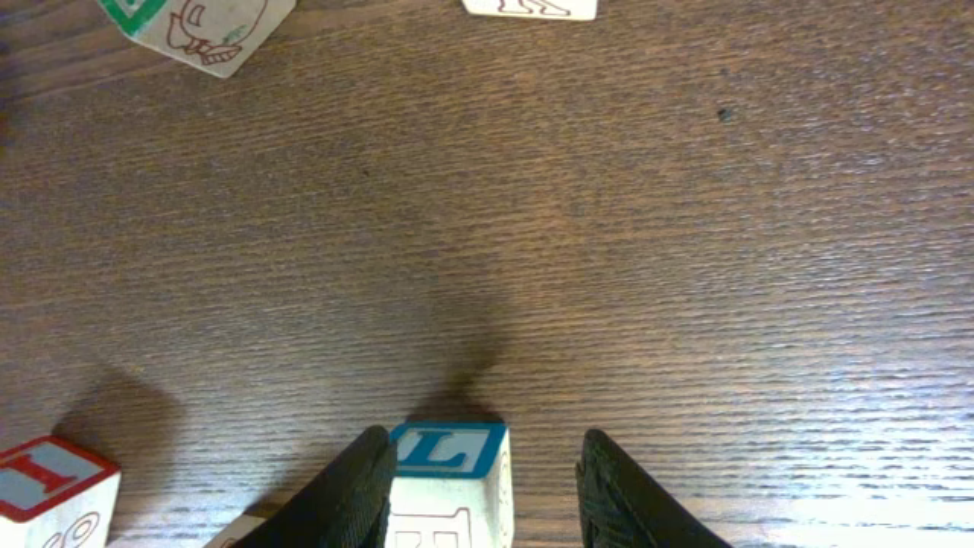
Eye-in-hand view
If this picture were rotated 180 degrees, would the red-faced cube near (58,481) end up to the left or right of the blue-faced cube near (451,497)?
right
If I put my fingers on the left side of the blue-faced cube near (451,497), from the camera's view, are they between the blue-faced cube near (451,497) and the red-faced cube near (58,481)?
yes
